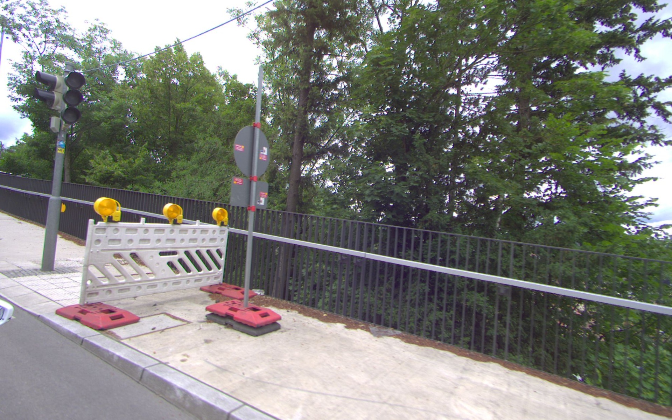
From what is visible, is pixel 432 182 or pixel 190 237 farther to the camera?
pixel 432 182

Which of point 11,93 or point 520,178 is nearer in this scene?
point 520,178

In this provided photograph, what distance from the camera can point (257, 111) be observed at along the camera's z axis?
4.09m

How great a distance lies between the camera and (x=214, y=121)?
15466 millimetres

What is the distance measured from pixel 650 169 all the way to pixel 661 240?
2.10m

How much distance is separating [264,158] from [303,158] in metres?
5.98

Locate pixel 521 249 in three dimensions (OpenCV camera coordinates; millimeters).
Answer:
(3612, 575, 6783)

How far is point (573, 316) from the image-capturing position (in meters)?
7.97

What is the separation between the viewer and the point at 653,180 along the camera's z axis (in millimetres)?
7244

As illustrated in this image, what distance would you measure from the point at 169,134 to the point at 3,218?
25.7 ft

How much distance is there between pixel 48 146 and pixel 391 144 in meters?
21.3

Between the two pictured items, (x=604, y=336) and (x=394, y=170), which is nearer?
(x=394, y=170)

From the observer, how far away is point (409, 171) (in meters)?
7.35

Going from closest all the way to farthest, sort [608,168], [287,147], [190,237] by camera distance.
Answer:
1. [190,237]
2. [608,168]
3. [287,147]

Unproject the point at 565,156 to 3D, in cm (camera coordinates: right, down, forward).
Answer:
(530, -141, 804)

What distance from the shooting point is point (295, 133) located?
978cm

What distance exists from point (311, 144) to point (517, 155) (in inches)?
221

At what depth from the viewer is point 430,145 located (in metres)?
6.87

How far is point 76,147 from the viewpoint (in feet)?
65.8

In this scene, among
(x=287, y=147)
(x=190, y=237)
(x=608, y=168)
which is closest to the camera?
(x=190, y=237)

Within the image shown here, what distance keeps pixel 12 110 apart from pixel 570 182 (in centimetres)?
2366

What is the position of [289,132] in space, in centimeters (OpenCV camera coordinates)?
(-141, -246, 1010)

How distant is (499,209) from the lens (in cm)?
711
